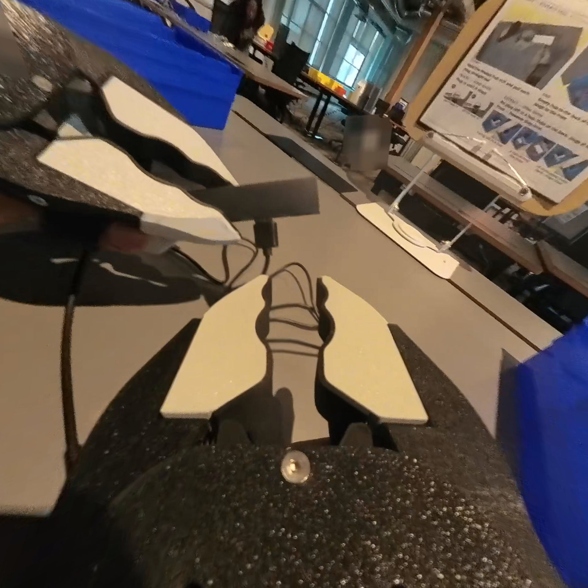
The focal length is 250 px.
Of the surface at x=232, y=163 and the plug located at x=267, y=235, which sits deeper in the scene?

surface at x=232, y=163

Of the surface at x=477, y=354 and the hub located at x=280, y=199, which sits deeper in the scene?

surface at x=477, y=354

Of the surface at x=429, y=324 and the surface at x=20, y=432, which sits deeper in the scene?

surface at x=429, y=324

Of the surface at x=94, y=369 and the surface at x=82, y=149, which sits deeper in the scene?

surface at x=94, y=369

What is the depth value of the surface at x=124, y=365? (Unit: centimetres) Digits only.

15.0

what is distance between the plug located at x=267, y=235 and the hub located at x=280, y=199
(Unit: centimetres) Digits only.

2.3

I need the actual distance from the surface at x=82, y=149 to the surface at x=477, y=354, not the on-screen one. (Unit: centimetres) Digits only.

42.3

